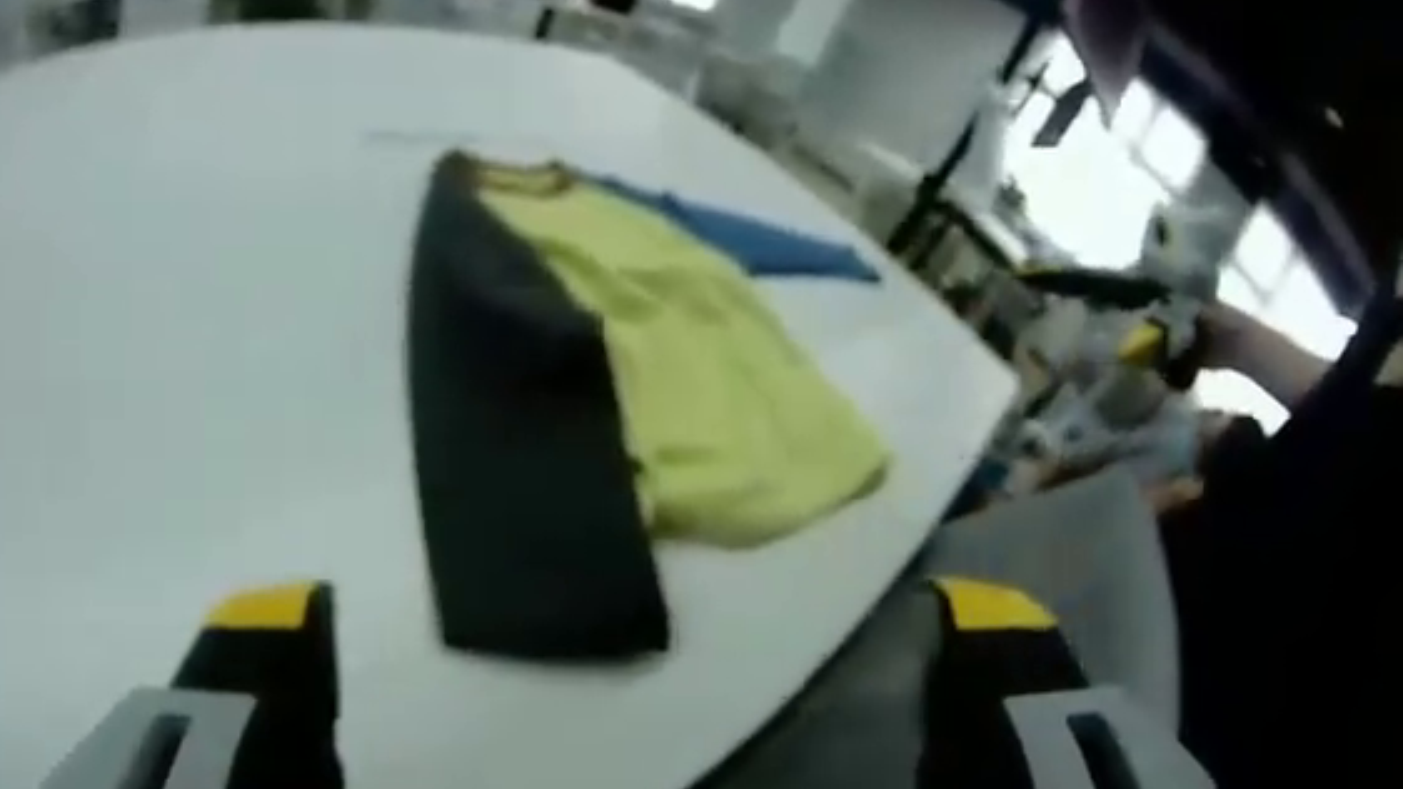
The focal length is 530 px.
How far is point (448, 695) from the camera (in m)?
0.166
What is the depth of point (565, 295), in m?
0.330
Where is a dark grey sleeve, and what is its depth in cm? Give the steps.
Pixel: (530, 455)
Endpoints: (412, 433), (615, 392)
Size in pixels = sqrt((615 - 412)^2 + (433 - 392)^2) = 207 px
Actual size: about 10.5 cm
Depth = focal length * actual size / size in pixels = 530 * 10.5 / 207 = 26.9 cm
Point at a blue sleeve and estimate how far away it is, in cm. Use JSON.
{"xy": [767, 238], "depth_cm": 60.4}
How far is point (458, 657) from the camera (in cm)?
17.9
